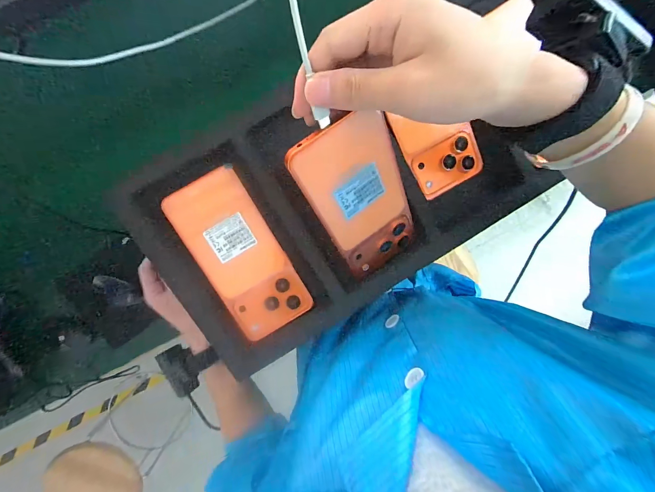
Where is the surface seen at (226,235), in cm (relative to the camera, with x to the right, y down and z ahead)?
(-9.8, -1.0, 29.5)

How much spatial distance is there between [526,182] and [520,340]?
6.35 inches

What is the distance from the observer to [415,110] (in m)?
0.17

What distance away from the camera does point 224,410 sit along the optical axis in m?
0.43

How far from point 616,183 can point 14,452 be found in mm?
2166

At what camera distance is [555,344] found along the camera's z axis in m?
0.27

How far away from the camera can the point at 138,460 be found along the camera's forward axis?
52.19 inches

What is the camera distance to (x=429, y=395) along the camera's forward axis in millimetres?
242

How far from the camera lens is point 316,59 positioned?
17.5 centimetres

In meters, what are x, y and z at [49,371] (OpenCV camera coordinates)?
(-0.610, 0.274, 0.668)

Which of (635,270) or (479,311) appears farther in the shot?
(479,311)

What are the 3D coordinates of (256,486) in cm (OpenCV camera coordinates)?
(-6.4, 21.7, 27.6)

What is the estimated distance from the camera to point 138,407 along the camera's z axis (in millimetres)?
1361

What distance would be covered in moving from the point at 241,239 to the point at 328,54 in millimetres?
182

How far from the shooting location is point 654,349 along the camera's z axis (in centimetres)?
21.6

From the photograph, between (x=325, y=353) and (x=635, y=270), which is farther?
(x=325, y=353)

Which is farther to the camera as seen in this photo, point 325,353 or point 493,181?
point 325,353

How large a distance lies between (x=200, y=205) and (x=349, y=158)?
0.15 m

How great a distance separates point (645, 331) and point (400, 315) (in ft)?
0.68

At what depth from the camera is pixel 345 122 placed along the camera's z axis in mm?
204

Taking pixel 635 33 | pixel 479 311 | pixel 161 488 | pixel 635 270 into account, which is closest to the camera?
pixel 635 33

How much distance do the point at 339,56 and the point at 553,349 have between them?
28.5 cm

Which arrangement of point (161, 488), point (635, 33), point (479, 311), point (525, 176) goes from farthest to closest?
point (161, 488) > point (479, 311) > point (525, 176) > point (635, 33)
